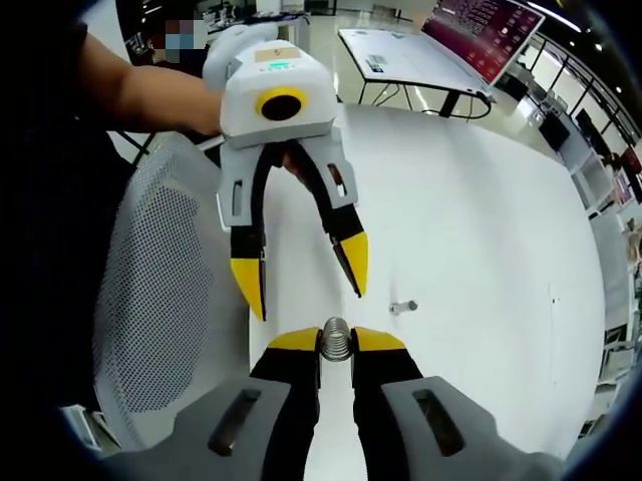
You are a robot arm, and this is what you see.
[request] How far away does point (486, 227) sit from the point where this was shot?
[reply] About 29.9 cm.
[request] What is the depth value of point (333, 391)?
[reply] About 20.6 cm.
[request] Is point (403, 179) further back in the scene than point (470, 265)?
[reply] Yes.
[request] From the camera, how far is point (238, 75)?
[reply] About 7.3 cm.
